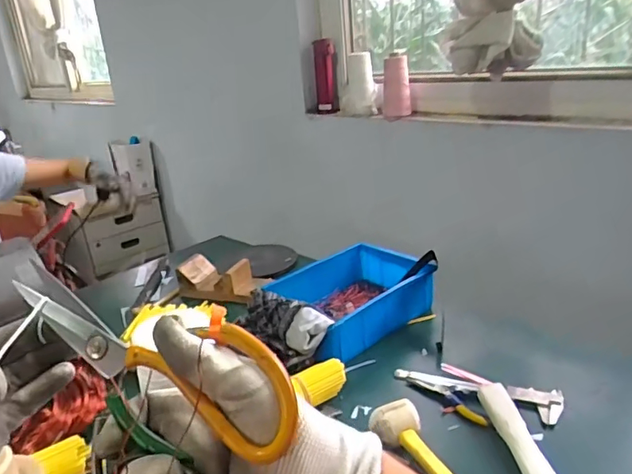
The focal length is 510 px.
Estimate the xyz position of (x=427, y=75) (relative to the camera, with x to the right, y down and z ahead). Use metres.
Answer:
(0.317, -0.459, 1.462)

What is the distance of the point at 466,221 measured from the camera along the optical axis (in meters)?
1.66

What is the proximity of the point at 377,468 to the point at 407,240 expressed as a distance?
5.337 feet

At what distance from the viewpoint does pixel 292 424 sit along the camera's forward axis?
26.0 centimetres

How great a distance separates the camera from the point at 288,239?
2449mm

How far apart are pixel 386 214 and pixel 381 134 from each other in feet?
0.99

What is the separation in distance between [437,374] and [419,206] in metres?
1.06

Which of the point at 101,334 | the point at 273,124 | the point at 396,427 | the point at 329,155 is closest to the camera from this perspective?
the point at 101,334

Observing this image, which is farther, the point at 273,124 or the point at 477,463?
the point at 273,124

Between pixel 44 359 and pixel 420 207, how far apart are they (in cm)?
158.7

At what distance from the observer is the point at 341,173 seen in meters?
2.02

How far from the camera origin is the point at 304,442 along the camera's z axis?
10.55 inches

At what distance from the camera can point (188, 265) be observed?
1152 millimetres

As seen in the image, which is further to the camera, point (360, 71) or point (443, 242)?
point (443, 242)

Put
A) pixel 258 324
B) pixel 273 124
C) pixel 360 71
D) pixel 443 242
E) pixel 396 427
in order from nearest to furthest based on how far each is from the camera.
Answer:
pixel 396 427 < pixel 258 324 < pixel 360 71 < pixel 443 242 < pixel 273 124

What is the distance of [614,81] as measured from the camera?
113.5 cm

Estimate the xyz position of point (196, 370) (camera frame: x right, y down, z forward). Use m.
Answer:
(-0.061, 0.068, 0.260)

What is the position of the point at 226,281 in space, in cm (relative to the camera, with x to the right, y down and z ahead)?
(-19.0, 9.3, 108.3)

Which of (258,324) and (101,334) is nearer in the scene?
(101,334)

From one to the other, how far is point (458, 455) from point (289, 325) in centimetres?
30.5

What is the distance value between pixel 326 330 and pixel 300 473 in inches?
20.36

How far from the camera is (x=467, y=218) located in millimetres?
1658

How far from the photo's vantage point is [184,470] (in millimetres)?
265
